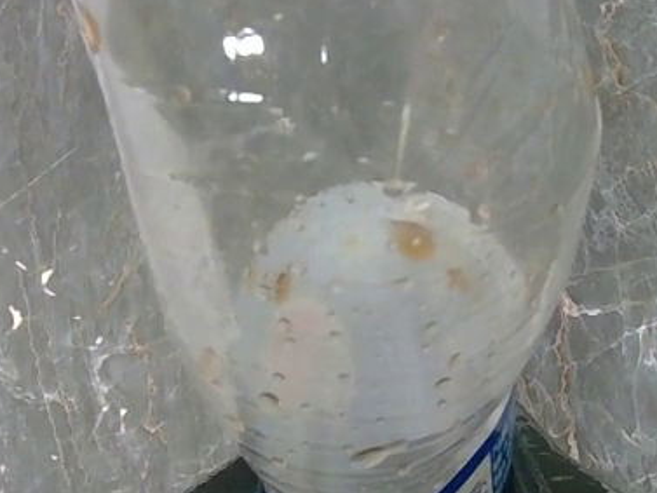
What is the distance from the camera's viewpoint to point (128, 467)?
0.292 metres

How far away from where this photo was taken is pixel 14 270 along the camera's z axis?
34.2 centimetres

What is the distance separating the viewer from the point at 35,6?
0.357 meters

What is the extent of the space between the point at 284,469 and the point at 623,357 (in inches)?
5.23

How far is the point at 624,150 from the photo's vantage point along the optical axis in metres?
0.208

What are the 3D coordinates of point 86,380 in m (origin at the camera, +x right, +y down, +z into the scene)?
(-0.096, 0.054, 0.310)

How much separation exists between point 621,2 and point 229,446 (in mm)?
193

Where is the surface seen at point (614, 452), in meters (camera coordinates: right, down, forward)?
(0.079, 0.057, 0.197)

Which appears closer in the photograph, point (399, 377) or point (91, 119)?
point (399, 377)

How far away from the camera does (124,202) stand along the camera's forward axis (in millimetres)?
312

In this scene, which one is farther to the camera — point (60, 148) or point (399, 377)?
point (60, 148)

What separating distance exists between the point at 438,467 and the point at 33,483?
281 mm

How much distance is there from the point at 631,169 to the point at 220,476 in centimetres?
15.4

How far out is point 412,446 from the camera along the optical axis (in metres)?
0.081

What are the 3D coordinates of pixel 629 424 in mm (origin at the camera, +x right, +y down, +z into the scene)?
(83, 49, 196)

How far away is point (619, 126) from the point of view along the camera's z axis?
0.689 ft

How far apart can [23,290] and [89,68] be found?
0.320 feet

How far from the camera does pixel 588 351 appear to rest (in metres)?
0.205

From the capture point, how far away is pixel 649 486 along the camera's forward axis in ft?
0.625

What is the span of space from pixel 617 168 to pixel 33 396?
0.251 meters
